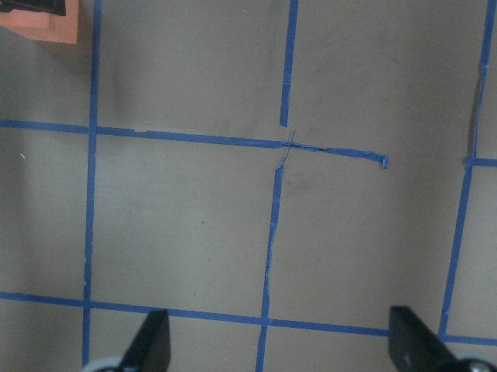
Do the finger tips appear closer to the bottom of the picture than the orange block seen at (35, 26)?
yes
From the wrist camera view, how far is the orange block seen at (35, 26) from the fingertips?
about 41.4cm
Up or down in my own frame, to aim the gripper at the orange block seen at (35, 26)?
up
